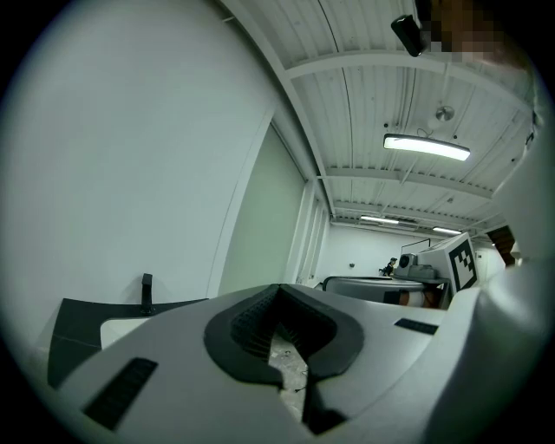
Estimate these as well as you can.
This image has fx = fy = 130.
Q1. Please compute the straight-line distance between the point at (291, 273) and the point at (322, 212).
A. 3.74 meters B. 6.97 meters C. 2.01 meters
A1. C.

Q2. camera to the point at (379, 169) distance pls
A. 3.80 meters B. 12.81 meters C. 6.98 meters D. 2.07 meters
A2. D.

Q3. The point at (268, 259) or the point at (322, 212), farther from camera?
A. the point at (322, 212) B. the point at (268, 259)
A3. A.

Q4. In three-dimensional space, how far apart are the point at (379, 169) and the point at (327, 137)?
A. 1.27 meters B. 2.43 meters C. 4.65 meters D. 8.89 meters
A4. A.

